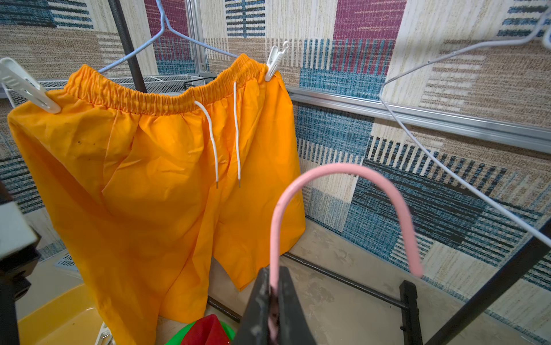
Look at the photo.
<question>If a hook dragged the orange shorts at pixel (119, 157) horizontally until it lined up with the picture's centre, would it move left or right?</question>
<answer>Right</answer>
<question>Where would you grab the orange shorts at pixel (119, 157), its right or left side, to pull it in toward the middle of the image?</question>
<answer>Right</answer>
